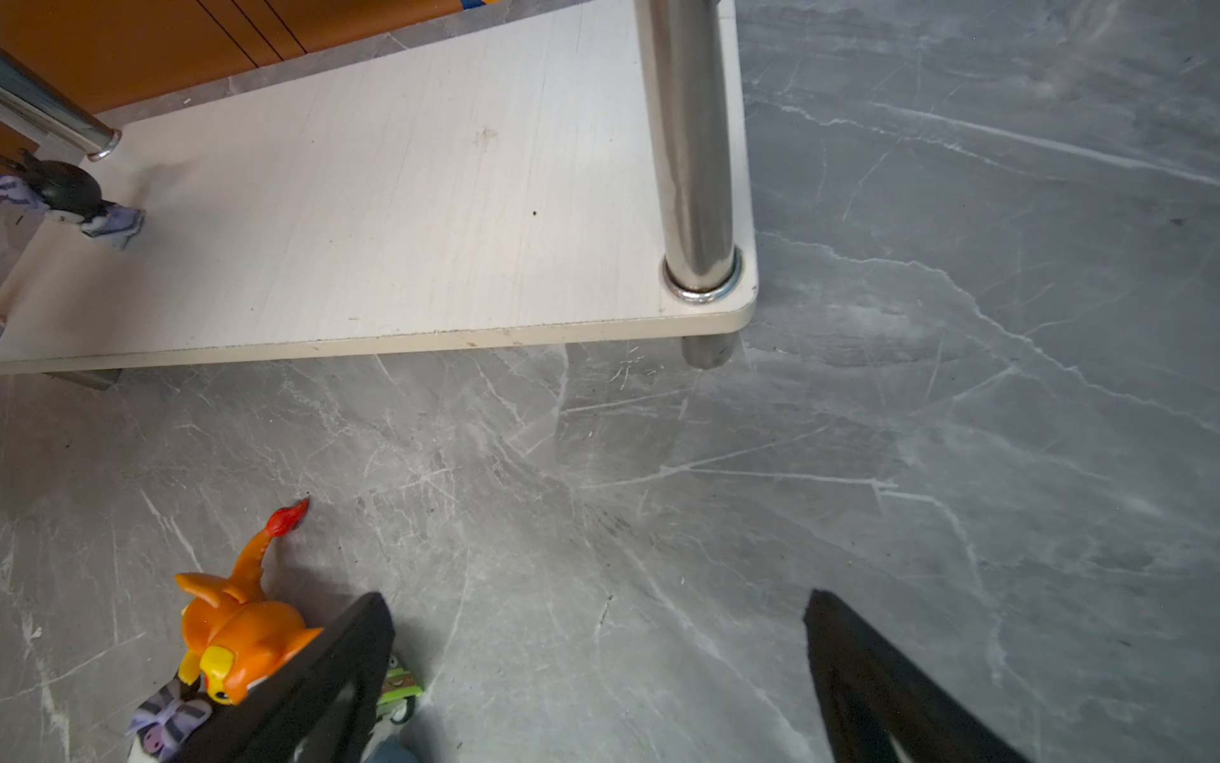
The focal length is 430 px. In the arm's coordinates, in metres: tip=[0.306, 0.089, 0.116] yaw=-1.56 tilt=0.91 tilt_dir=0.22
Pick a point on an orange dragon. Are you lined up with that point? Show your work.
Orange dragon: pixel (237, 628)
Going straight down, the gripper lands at: (659, 597)
Offset right in the picture ≈ -0.186 m
Offset up in the picture ≈ -0.014 m
Picture right, in the arm's axes = (cos(yaw), sin(yaw)) = (cos(-1.56), sin(-1.56)) = (0.011, -1.000)
Picture up, in the arm's axes = (-sin(yaw), cos(yaw)) = (1.000, 0.011)
Move = offset right · picture right + offset up · picture up = -0.186 · (0.011, -1.000) + (-0.014) · (1.000, 0.011) = (-0.016, 0.186) m
New position = tip + move = (0.306, 0.089) + (-0.016, 0.186) = (0.290, 0.275) m
Distance to move = √((-0.016)² + 0.186²) = 0.187 m
Lined up (within 0.02 m)? 0.187 ≥ 0.02, so no
